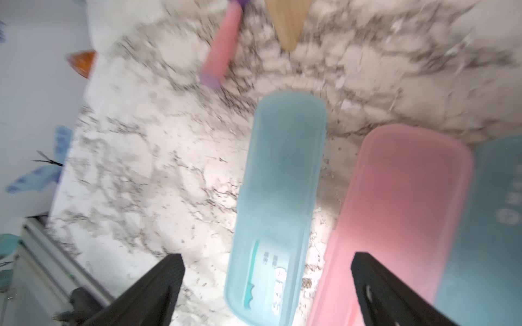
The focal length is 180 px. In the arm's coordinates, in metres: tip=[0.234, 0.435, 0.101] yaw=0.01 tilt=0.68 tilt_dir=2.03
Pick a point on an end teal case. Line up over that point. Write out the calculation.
End teal case: at (282, 175)
Spot straight below the gripper: (299, 229)
Offset right in the image ~ -0.016 m
Offset up in the image ~ 0.051 m
Image right, in the arm's axes = (cos(yaw), sin(yaw)) = (cos(0.01), sin(0.01)) = (1.000, 0.010)
Image up, in the arm's axes = (-sin(yaw), cos(yaw)) = (-0.010, 1.000)
Move = offset right * image right + offset up * image up = -0.016 * (1.000, 0.010) + 0.051 * (-0.010, 1.000) = (-0.017, 0.051) m
New position = tip + move = (0.234, 0.435) + (-0.017, 0.051) = (0.217, 0.486) m
Length of the move = sqrt((-0.017)**2 + 0.051**2) = 0.054 m
Lined up to begin with (within 0.02 m)? 0.054 >= 0.02, so no
